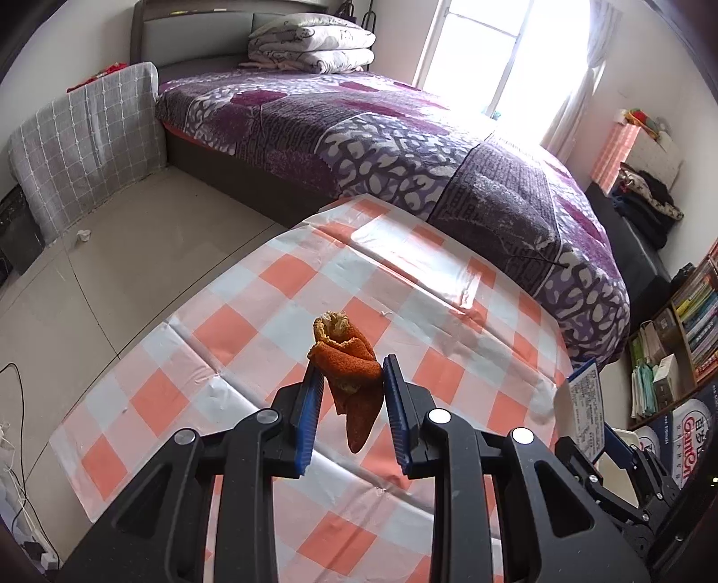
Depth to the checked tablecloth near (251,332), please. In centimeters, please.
Looks like 29.1 cm.
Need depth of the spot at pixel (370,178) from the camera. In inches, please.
Somewhere near 20.7 in.
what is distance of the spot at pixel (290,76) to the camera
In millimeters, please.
About 973 mm.
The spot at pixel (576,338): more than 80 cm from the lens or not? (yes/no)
No
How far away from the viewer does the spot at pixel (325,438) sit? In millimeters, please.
Somewhere near 241 mm.
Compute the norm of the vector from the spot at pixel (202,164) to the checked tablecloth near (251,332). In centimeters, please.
Estimated: 85.3 cm.
